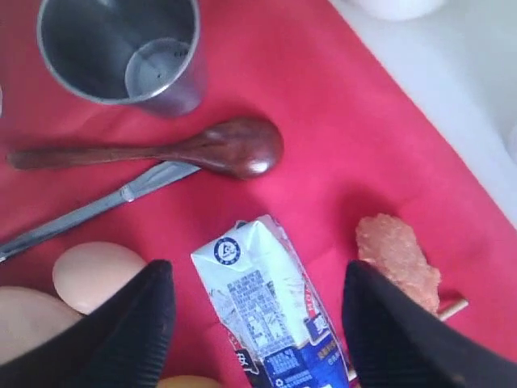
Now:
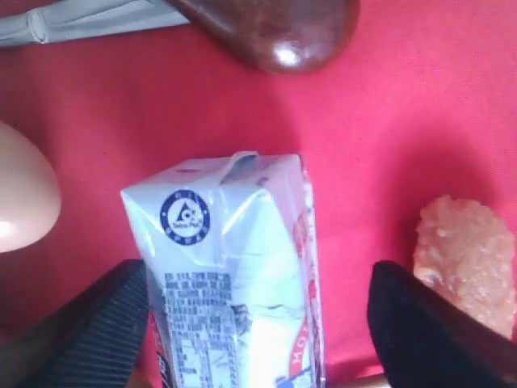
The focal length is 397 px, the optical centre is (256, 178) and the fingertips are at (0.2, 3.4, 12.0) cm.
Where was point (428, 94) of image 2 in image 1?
[336, 167]
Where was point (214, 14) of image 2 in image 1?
[211, 160]
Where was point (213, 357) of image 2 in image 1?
[267, 319]
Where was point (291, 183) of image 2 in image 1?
[270, 222]
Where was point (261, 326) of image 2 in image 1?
[283, 290]
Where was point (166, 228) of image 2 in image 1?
[219, 260]
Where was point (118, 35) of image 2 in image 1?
[167, 185]
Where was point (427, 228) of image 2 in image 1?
[359, 236]
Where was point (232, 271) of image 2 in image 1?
[258, 267]
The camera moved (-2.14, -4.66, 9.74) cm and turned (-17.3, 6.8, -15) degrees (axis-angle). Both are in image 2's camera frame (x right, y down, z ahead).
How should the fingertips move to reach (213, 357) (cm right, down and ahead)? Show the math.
Match in image 1: (267, 319)
Lens distortion: small
Corrected for the turn = (267, 319) rotated by (17.3, -6.8, 15) degrees = (201, 188)
Shift in y = 188 - 357 = -169 px
Pixels from centre = 188 - 178 = 10 px
Depth = (focal length * move down - pixels from centre * move ahead) / shift = (397 * (-4.66) - 10 * 9.74) / (-169) = (-1850.02 - 97.4) / (-169) = -1947.42 / (-169) = 11.5 cm
Right of the camera = (x - centre x) * depth / focal length = (213 - 256) * 11.5 / 397 = -1.2 cm
Down from the camera = (y - centre y) * depth / focal length = (357 - 178) * 11.5 / 397 = 5.2 cm
From the fingertips = (right, down, depth) - fingertips = (-1.2, 5.2, 11.5) - (0.2, 3.4, 12.0) = (-1.4, 1.8, -0.5) cm
If I closed now, would that point be between the fingertips? maybe
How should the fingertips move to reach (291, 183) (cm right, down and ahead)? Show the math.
Match in image 1: (270, 222)
Lens distortion: small
Corrected for the turn = (270, 222) rotated by (17.3, -6.8, 15) degrees = (227, 98)
Shift in y = 98 - 183 = -85 px
Pixels from centre = 98 - 178 = -80 px
Depth = (focal length * move down - pixels from centre * move ahead) / shift = (397 * (-4.66) - (-80) * 9.74) / (-85) = (-1850.02 - (-779.2)) / (-85) = -1070.82 / (-85) = 12.6 cm
Right of the camera = (x - centre x) * depth / focal length = (291 - 256) * 12.6 / 397 = 1.1 cm
Down from the camera = (y - centre y) * depth / focal length = (183 - 178) * 12.6 / 397 = 0.2 cm
From the fingertips = (right, down, depth) - fingertips = (1.1, 0.2, 12.6) - (0.2, 3.4, 12.0) = (0.9, -3.2, 0.6) cm
If I closed now, would that point be between the fingertips? no
